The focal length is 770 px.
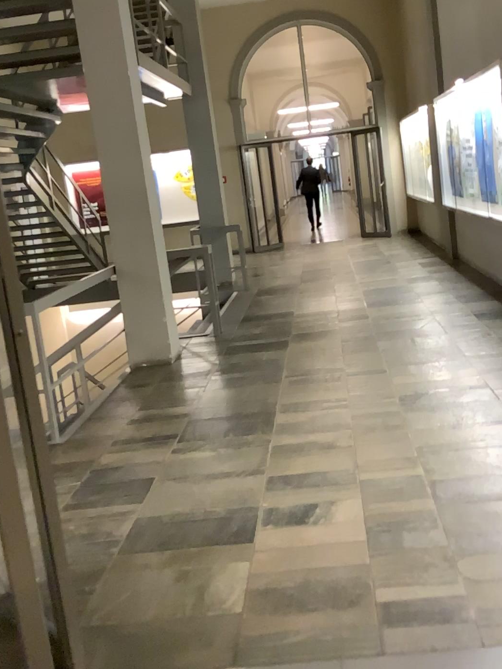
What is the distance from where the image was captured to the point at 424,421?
14.1 feet

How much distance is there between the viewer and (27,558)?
2.23m

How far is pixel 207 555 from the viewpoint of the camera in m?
3.12

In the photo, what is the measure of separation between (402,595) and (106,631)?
3.32 feet

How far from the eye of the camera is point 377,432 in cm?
424

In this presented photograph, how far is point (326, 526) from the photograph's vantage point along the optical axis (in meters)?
3.22

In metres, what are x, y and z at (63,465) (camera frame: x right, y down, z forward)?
(-1.06, 0.73, 4.41)

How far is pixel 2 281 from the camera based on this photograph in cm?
216

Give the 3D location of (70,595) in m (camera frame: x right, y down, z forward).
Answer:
(-0.66, 0.96, 2.91)

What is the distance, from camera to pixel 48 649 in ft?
7.74

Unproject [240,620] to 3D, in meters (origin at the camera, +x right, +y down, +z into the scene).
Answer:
(-0.03, 0.96, 2.64)

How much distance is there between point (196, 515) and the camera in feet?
11.5

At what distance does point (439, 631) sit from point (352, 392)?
2621mm

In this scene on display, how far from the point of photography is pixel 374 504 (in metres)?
3.36
